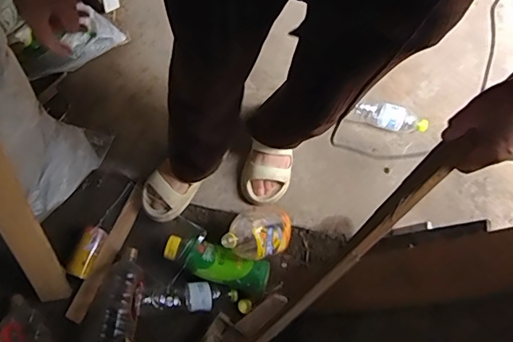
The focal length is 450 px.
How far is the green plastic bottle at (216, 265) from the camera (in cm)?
102.9
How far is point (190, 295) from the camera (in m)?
0.971
